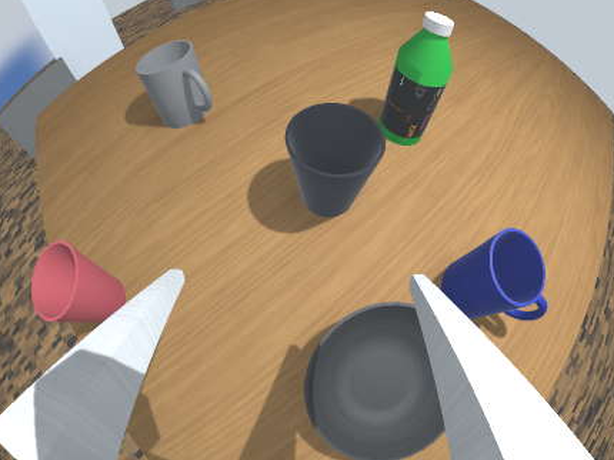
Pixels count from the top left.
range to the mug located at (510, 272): 8.8 inches
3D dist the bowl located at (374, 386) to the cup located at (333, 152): 9.3 inches
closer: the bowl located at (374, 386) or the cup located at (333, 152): the bowl
